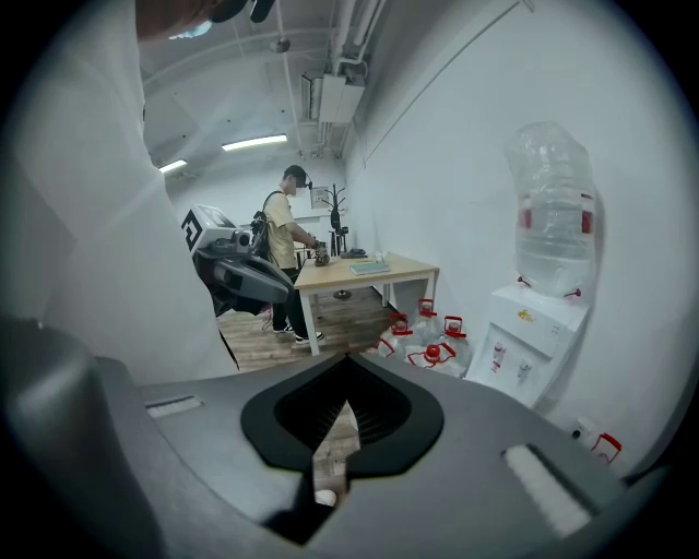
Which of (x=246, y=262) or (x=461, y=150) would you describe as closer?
(x=246, y=262)

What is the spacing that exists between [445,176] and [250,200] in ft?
13.370

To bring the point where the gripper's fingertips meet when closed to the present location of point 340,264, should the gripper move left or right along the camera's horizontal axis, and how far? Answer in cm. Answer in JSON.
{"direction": "left", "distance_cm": 8.0}

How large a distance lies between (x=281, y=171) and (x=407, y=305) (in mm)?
3978

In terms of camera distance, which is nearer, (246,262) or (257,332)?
(246,262)

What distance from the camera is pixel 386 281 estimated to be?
3.550 ft

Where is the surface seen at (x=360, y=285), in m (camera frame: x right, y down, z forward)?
(0.070, 0.066, 1.053)

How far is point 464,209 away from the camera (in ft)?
2.665

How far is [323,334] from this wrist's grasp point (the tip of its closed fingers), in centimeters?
170.0

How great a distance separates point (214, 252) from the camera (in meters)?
0.183

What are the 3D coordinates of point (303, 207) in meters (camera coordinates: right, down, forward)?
(-1.205, -1.732, 3.976)

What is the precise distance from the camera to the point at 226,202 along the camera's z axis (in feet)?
10.701

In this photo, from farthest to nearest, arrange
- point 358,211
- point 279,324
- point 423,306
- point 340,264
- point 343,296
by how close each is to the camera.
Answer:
point 358,211, point 343,296, point 279,324, point 340,264, point 423,306

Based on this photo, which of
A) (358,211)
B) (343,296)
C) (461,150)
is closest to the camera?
(461,150)

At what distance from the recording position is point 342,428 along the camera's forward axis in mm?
737

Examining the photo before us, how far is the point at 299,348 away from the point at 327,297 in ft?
4.052

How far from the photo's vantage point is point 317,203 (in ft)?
13.174

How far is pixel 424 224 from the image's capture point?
1225 millimetres

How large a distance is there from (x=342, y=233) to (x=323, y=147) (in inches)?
102.20

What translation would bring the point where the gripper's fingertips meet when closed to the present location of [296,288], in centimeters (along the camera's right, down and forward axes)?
(-31.9, 2.9, 86.8)

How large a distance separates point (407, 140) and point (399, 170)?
0.314 metres

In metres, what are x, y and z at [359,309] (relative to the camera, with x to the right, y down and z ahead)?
(0.133, 0.462, 2.189)

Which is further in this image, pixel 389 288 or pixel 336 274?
pixel 389 288

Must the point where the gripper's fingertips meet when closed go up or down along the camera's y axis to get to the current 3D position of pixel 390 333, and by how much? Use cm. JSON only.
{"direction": "down", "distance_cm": 27.9}

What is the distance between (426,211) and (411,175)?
1.335 ft

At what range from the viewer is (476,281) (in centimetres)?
79.3

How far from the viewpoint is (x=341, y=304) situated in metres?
2.401
